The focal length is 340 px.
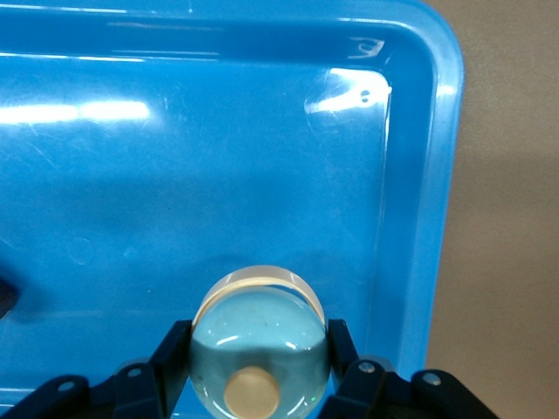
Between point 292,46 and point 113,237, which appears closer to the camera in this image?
point 292,46

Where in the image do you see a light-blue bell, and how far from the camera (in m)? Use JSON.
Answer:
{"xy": [260, 348], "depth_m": 0.121}

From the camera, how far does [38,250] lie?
199 mm

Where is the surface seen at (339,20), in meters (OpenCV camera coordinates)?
(0.025, -0.082, 0.144)

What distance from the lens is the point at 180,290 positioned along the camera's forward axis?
202mm

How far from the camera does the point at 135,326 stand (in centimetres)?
20.8

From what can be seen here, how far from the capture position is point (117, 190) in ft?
0.625

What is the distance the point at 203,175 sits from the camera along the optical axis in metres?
0.187

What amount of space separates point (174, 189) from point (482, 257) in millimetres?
182

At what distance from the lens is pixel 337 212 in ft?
0.620

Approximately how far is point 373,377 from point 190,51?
16.7 cm

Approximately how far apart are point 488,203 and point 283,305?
13.7cm

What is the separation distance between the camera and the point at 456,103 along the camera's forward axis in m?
0.149

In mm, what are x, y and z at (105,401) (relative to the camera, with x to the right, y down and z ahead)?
(-54, 59, 103)

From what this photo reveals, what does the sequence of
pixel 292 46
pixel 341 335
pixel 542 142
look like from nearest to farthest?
1. pixel 341 335
2. pixel 292 46
3. pixel 542 142

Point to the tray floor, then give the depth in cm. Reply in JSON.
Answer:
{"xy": [218, 175], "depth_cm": 18.7}

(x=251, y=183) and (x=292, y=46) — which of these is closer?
(x=292, y=46)

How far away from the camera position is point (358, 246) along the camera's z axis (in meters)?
0.193

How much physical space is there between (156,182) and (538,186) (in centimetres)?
21.4
